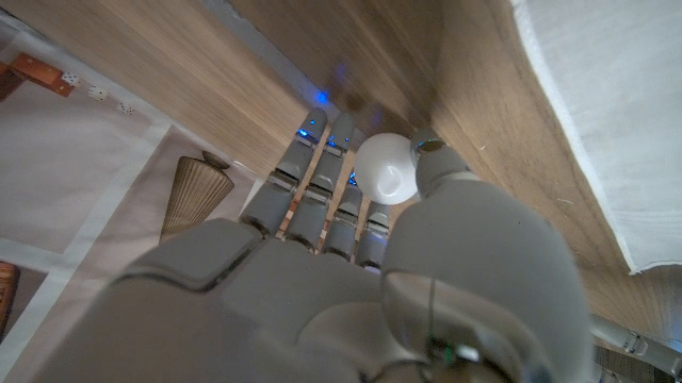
Prompt: Which lies at the greater depth: the spot at pixel 260,162 or the toy egg @ 386,168? Tell me briefly.
Response: The spot at pixel 260,162 is more distant.

Prompt: How far off is the spot at pixel 155,136 from whoever took this picture? No need to be exact. Tell me briefly.
Response: It's roughly 13 inches from the lens.

Prompt: What's the camera's distance to the spot at pixel 119,81? No need to be exact. Tell me briefly.
Response: Its depth is about 11 inches.

Prompt: What's the distance to the spot at pixel 383,62 from the camera position? No need to be exact. Tell me briefly.
Response: Around 5 inches.

Prompt: Checking: how far is the spot at pixel 599,61 from my camera right now? No need to be exact. Tell me briefly.
Response: Somewhere near 3 inches.

Prompt: How far off is the spot at pixel 368,120 from whoever took this picture? No need to be exact. Tell me briefly.
Response: The camera is 6 inches from the spot at pixel 368,120.

Prompt: Tell me how far into the scene the spot at pixel 546,150 sits, measured from the camera. No need to be exact. Tell me briefly.
Response: It's about 5 inches away.

Prompt: distance the spot at pixel 599,61 and the toy egg @ 386,168
No need to be exact. Tell me briefly.
Response: I'd say 4 inches.

